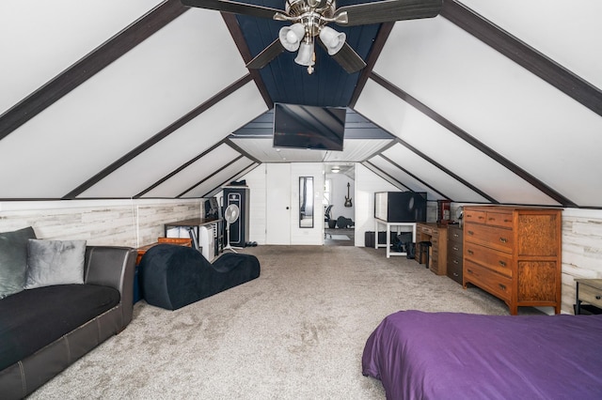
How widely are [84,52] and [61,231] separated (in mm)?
2318

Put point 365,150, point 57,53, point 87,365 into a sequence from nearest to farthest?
1. point 57,53
2. point 87,365
3. point 365,150

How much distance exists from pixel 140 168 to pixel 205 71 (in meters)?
1.82

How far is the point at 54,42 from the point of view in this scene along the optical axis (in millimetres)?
1660

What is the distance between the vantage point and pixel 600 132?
6.44ft

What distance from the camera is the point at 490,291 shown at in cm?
353

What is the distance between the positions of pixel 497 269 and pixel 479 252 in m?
0.41

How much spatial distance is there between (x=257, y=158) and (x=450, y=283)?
196 inches

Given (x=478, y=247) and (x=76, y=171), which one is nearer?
(x=76, y=171)

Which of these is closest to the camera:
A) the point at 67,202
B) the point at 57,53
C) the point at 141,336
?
the point at 57,53

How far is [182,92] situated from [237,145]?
2.45m

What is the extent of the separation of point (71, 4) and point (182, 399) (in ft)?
8.25

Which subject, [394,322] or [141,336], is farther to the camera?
[141,336]

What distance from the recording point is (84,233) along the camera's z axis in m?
3.49

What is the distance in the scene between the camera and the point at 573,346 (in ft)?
4.90

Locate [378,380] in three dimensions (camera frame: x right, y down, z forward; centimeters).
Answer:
(59, 137, 206)

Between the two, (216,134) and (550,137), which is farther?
(216,134)

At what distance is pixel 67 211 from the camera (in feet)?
10.7

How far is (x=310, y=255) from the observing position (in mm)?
6398

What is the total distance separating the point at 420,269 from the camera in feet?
17.5

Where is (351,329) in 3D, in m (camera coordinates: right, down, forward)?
(0.52, 1.35, 2.84)

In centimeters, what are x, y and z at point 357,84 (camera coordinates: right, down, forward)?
(71, -146, 343)

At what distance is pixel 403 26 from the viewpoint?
7.14 feet
